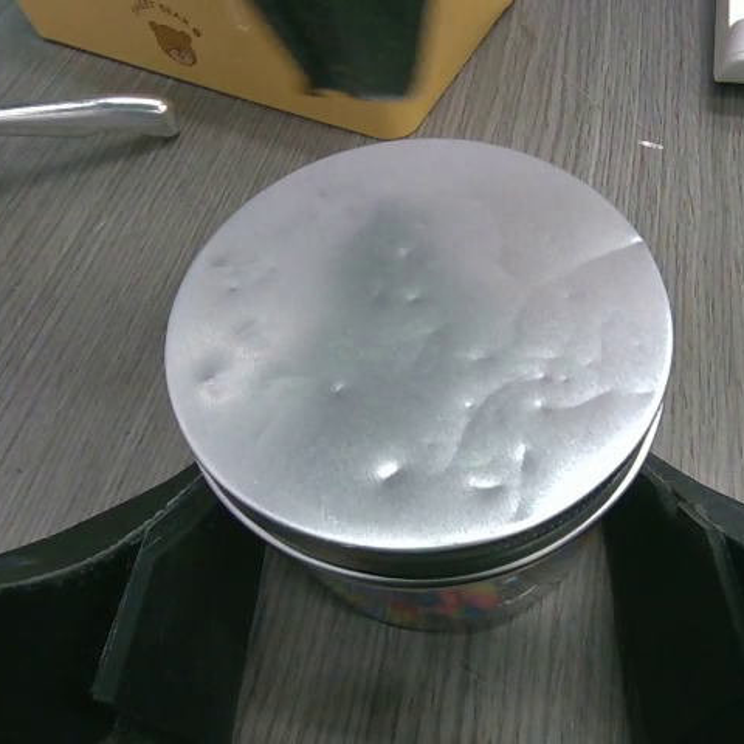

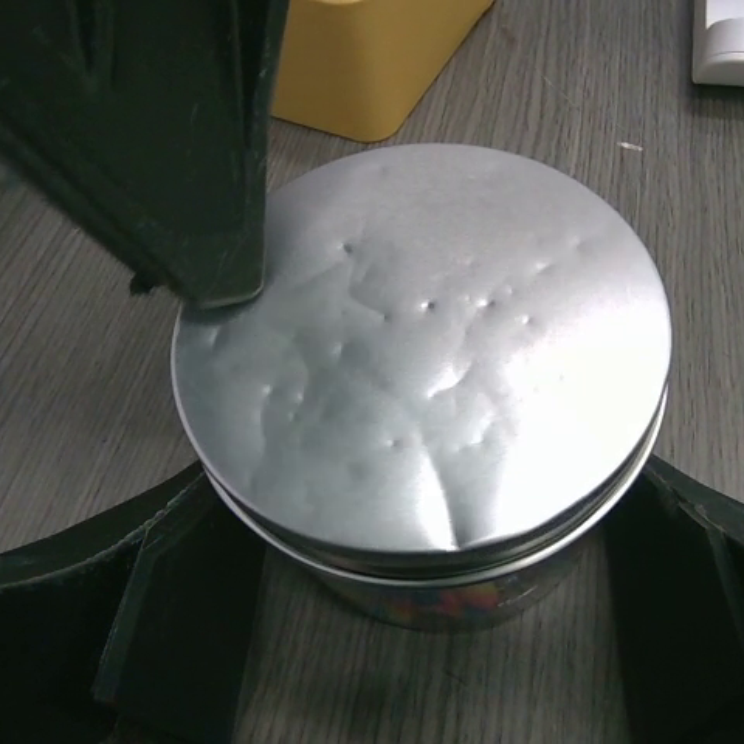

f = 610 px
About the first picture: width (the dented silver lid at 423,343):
3.1 inches
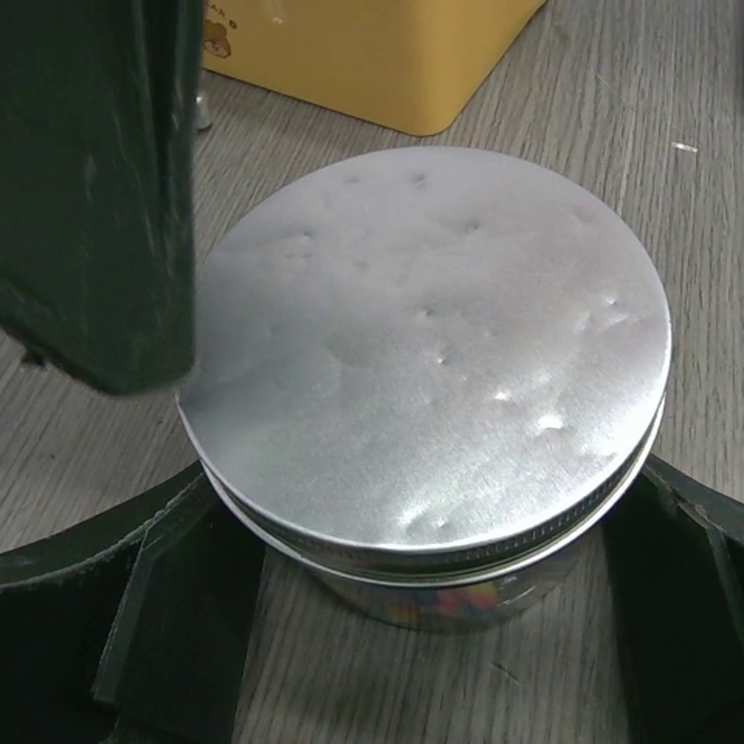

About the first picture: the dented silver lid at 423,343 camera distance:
3.7 inches
